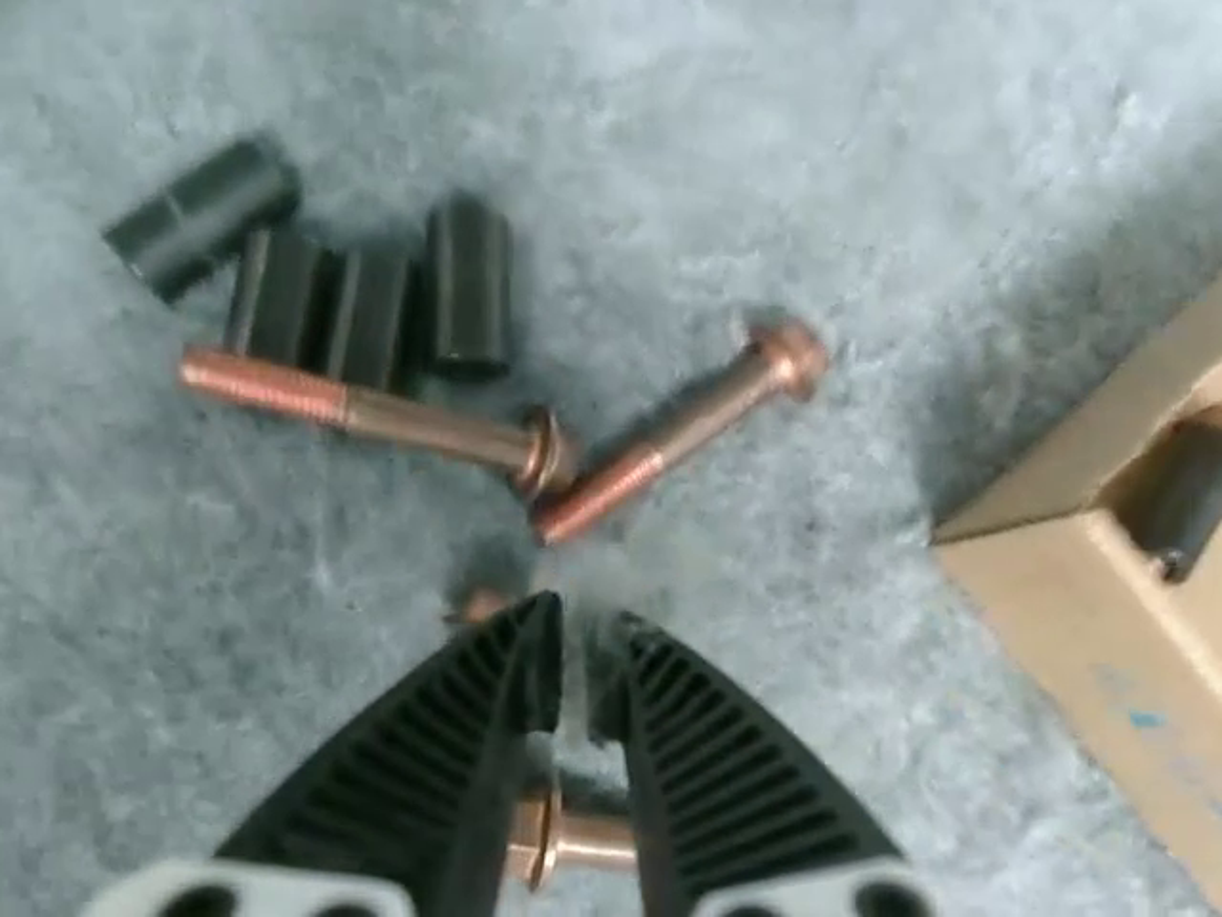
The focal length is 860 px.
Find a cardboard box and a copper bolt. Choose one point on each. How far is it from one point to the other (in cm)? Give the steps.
Cardboard box: pixel (1121, 644), depth: about 15.9 cm
Copper bolt: pixel (537, 457), depth: about 17.4 cm
Difference across the image: about 11.5 cm
Depth difference = 17.4 - 15.9 = 1.5 cm
Straight-line distance = sqrt(difference across the image^2 + depth difference^2) = sqrt(11.5^2 + 1.5^2) = 11.6 cm
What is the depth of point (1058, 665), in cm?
18.1
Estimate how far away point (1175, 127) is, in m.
0.24
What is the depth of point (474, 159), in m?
0.20
